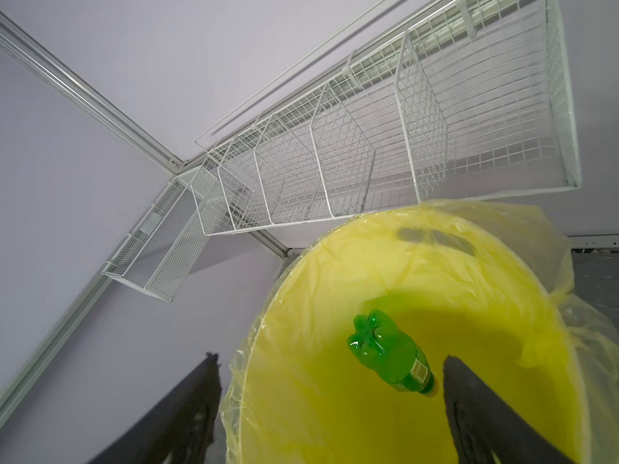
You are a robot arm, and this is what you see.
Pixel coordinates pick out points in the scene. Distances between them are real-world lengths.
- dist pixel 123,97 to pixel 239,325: 0.615 m
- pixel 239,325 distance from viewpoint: 0.828 m
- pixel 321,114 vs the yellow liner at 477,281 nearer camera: the yellow liner at 477,281
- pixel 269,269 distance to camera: 0.913 m
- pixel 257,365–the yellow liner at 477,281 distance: 0.238 m
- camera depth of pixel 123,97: 0.570 m
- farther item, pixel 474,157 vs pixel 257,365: pixel 474,157
